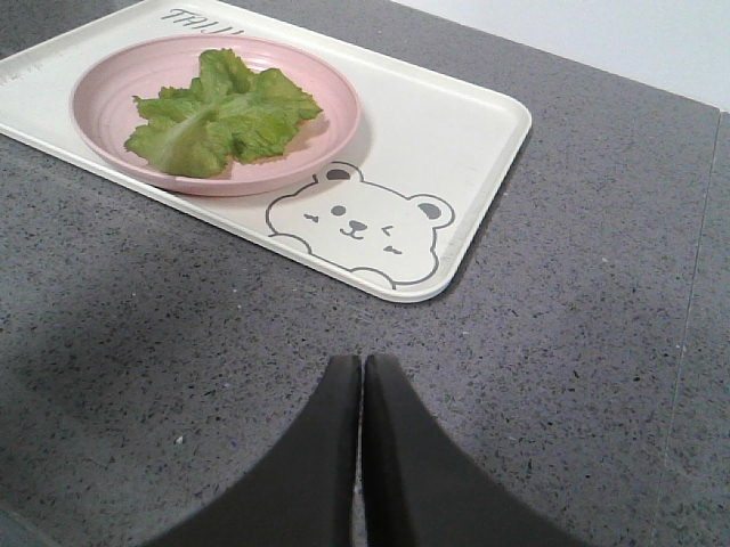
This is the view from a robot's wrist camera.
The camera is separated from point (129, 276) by 32.2 cm.
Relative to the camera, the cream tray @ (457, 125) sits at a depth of 48.5 cm.
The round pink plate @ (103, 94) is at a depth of 42.1 cm.
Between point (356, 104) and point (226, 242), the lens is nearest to point (226, 242).
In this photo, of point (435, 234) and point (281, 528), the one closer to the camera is point (281, 528).
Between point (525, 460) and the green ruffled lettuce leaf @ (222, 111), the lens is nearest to point (525, 460).
